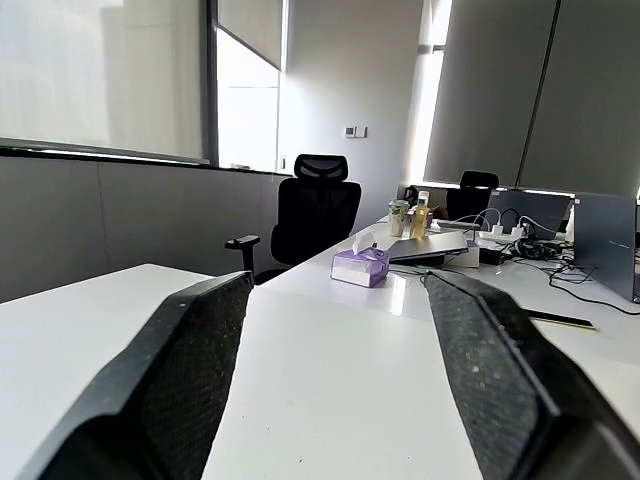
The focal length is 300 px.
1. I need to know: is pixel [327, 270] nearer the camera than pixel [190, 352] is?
no
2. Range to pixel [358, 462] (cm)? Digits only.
24.1
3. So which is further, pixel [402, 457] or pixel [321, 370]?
pixel [321, 370]
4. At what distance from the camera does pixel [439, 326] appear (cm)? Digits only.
8.9
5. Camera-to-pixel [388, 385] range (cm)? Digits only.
33.5
